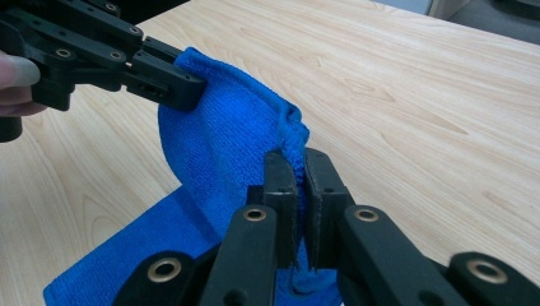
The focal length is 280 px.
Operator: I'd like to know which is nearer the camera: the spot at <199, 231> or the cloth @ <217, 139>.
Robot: the cloth @ <217, 139>
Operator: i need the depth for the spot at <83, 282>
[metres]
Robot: 0.185 m
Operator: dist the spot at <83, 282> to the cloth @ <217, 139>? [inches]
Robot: 5.9 in
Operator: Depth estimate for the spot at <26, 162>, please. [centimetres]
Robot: 28.4 cm
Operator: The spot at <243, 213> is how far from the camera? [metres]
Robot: 0.069 m
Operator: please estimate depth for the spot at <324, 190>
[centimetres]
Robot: 7.5 cm
